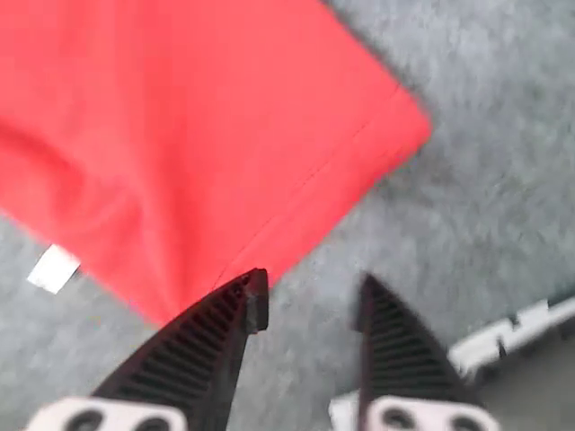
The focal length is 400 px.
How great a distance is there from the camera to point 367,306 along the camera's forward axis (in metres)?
0.111

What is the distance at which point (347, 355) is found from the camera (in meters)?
0.214

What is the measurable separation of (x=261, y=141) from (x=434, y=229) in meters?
0.089

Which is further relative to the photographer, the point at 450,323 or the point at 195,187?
the point at 450,323

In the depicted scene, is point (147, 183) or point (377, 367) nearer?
point (377, 367)

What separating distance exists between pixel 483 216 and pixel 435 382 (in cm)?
12.4

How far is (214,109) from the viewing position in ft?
0.547

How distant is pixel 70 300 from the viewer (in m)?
0.198

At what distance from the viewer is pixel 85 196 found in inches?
7.05

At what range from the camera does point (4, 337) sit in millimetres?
204

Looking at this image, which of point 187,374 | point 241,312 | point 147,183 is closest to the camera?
point 187,374

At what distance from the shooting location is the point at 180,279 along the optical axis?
194 mm

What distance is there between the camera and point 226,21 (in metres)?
0.156

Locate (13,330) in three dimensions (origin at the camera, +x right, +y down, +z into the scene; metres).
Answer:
(-0.142, 0.058, 0.203)

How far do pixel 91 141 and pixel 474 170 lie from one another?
165 mm

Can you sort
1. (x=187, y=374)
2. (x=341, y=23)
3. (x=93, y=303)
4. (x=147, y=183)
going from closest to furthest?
(x=187, y=374)
(x=341, y=23)
(x=147, y=183)
(x=93, y=303)

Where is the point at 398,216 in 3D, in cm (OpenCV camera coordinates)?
(4.7, 0.0, 18.6)

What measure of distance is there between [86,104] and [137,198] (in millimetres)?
43

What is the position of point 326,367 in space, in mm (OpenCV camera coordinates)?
(16, 81, 217)

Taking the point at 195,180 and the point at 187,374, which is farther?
the point at 195,180

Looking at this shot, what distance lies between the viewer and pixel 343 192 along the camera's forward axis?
0.592 ft

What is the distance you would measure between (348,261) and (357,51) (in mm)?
93

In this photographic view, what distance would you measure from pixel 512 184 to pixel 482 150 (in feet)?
0.074
